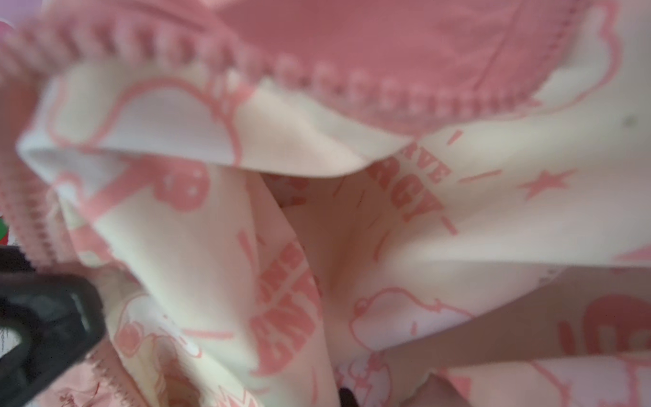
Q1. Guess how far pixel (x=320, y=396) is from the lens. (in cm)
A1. It's about 6.8 centimeters away.

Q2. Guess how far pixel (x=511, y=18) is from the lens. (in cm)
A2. It's about 5.3 centimeters away.

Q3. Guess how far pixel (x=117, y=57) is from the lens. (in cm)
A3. It's about 4.3 centimeters away.

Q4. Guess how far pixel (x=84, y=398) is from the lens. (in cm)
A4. It's about 19.0 centimeters away.

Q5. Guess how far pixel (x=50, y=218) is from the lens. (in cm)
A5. It's about 6.5 centimeters away.

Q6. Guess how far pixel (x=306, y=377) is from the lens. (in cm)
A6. It's about 6.7 centimeters away.

